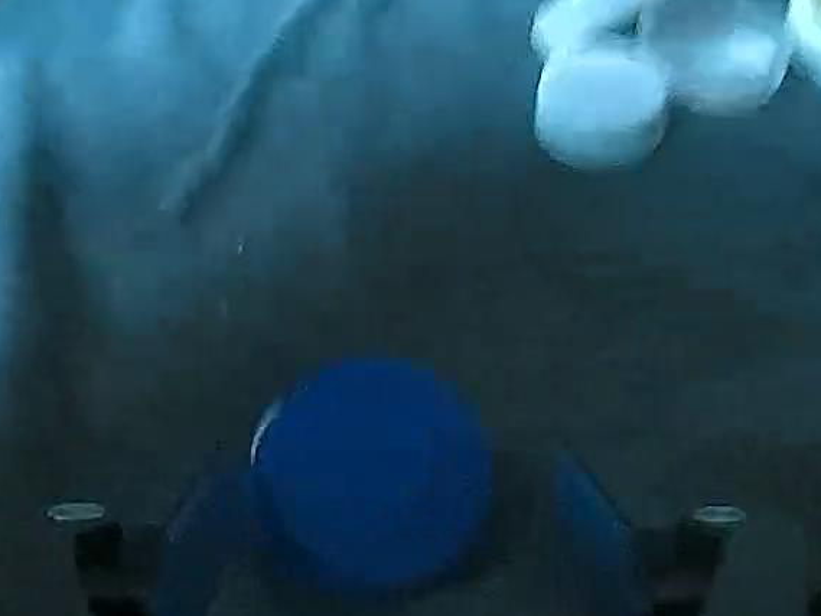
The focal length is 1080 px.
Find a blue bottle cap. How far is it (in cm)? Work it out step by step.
Pixel: (344, 502)
Edge pixels: (372, 359), (372, 592)
Apparent span = 592 − 359 = 233 px
Physical span ≈ 3.3 cm
Depth = focal length × physical span ÷ apparent span = 1080 × 3.3 ÷ 233 = 15.3 cm
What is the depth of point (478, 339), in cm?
21.7
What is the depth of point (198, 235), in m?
0.248
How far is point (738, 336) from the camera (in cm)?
21.0
